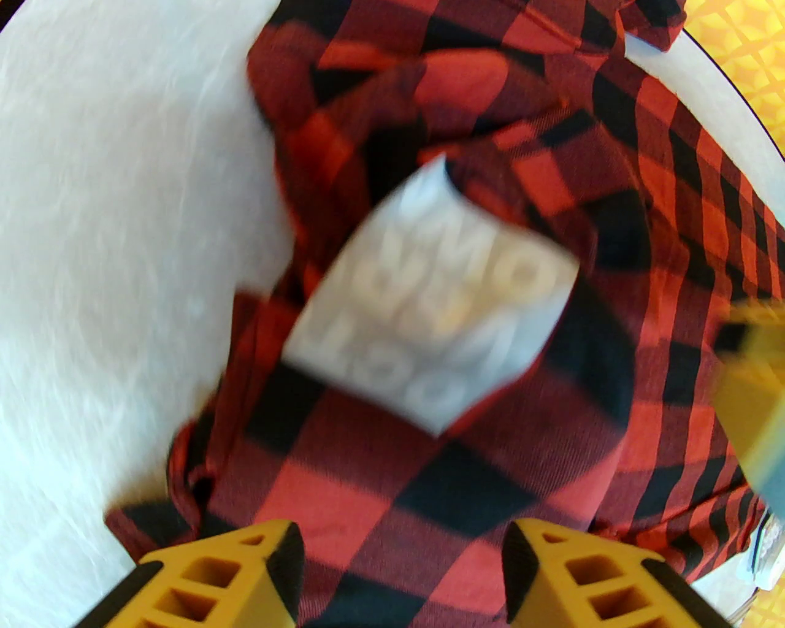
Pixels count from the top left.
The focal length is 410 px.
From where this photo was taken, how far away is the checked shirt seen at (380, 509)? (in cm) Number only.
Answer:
12.3
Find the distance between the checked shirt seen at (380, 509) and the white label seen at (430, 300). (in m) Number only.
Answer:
0.072
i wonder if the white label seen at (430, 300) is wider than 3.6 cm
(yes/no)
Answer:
yes
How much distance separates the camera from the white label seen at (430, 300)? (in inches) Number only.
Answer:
3.7
